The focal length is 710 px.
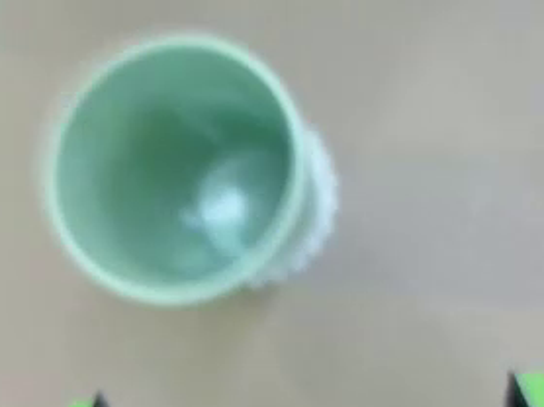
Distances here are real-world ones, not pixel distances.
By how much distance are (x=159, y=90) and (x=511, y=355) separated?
226 mm

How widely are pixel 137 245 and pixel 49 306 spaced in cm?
13.5

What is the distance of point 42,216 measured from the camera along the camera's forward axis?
0.397 meters

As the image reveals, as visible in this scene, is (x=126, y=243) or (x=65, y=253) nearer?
(x=126, y=243)

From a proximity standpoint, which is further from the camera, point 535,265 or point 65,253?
point 65,253

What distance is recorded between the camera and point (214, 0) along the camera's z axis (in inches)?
15.46

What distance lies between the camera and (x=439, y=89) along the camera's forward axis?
0.369 m

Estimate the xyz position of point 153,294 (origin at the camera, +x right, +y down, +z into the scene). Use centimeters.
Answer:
(-3.6, 2.8, 21.7)

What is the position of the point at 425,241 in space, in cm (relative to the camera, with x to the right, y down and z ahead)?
(8.0, 2.0, 36.4)

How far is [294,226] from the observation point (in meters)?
0.221

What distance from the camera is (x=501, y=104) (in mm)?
364

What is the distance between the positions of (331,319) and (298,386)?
0.040 m

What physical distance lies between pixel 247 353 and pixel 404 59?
0.177 m

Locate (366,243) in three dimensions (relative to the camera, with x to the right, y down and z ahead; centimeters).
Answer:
(4.9, 2.1, 36.8)

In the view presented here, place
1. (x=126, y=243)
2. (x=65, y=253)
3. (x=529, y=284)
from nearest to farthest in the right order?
(x=126, y=243), (x=529, y=284), (x=65, y=253)

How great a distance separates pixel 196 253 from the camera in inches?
14.46

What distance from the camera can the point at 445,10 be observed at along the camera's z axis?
373 mm

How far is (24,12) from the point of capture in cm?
41.2

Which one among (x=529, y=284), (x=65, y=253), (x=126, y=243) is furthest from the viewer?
(x=65, y=253)

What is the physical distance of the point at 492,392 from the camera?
13.89 inches

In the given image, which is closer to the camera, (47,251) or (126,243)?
(126,243)

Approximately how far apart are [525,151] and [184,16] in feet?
0.666

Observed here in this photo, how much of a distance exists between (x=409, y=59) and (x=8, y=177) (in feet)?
0.787
